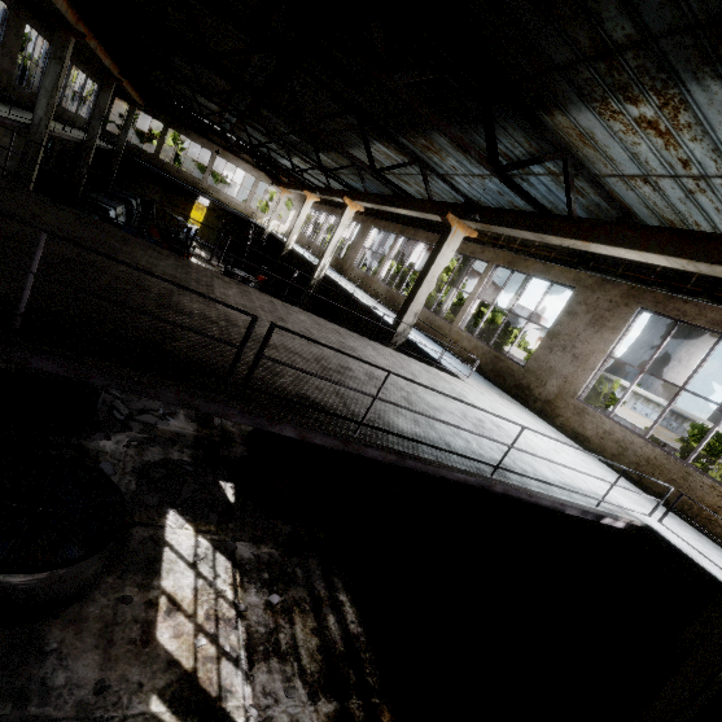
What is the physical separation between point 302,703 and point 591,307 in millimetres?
10824

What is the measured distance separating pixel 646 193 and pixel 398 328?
6.84 meters

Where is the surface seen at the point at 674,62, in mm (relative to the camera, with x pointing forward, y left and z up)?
(5727, -4180, 3969)

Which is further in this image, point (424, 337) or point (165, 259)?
point (424, 337)

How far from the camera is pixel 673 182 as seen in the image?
8233mm

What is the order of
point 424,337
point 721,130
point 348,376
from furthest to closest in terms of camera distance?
point 424,337
point 721,130
point 348,376

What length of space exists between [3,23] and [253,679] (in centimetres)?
2512

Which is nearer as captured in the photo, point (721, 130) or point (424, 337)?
point (721, 130)

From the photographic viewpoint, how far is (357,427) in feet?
12.9

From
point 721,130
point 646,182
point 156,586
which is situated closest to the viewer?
point 156,586

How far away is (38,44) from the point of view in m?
68.9

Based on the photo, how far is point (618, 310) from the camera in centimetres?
1048

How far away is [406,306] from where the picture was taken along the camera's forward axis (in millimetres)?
13060

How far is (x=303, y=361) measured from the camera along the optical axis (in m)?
5.08

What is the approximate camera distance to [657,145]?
7.48 m

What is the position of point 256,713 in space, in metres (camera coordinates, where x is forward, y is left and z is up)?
(4.97, 1.31, -4.38)

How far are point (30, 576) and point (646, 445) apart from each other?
10.7m

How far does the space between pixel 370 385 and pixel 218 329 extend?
6.80 feet

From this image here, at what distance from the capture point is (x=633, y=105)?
6.90 metres

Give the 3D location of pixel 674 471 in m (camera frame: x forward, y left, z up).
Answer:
(8.27, -6.29, -2.21)

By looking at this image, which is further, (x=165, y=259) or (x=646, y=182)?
(x=646, y=182)

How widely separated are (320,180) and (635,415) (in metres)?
32.0

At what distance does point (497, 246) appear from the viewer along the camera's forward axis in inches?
594
